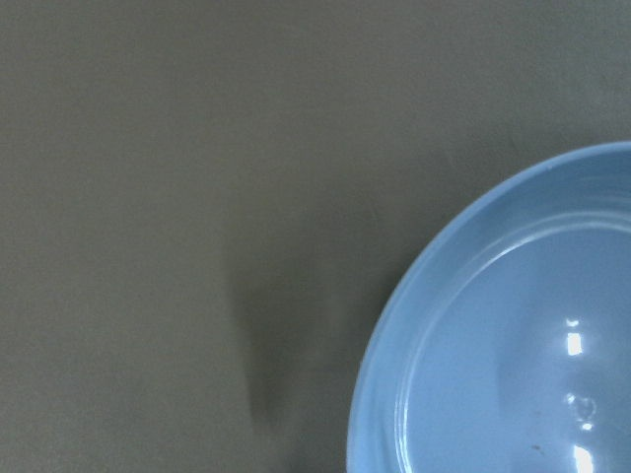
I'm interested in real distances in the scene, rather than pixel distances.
Please determine how far apart the spot at column 43, row 270 and the spot at column 221, row 323 are. -> Estimated: 2.5 inches.
What is the depth value of the spot at column 412, row 213? -> I'd say 6.7 inches.
Find the distance between the spot at column 221, row 323 and the camera. -> Roughly 6.5 inches from the viewpoint.
What depth does the camera see the spot at column 498, row 388 at? -> 6.8 inches, roughly.
